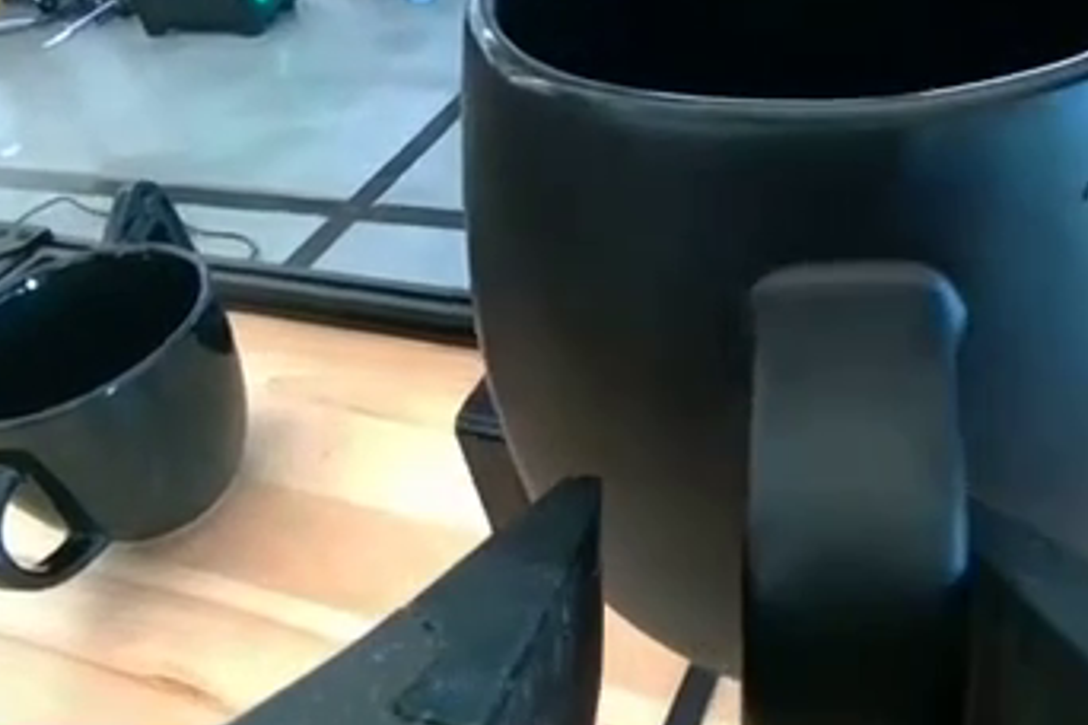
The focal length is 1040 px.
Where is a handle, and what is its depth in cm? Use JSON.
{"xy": [857, 475], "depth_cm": 8.6}
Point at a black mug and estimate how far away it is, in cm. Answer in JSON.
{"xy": [128, 395], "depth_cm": 36.7}
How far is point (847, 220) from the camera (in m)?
0.10
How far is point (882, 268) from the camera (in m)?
0.10
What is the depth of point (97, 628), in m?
0.39
